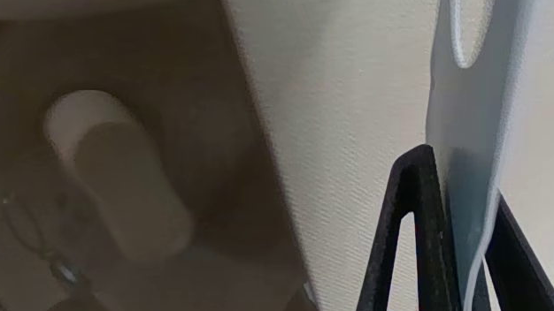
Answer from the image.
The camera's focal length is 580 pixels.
Tell me the distance from the camera to the spot at <331, 223>. Give it in centimetres. Leave out the unit.
=> 23.4
For this image, is the camera closer to the spot at <332, 35> or not, when compared with the spot at <380, 161>? Yes or no?
=> yes
For the log: distance between the spot at <380, 161> and the spot at <324, 267>, in centimetres? Leave out the unit.
=> 5.1
Now find how far the spot at <542, 131> is from the spot at <319, 113>. Give it in centimetres. Leave out the unit.
=> 13.8
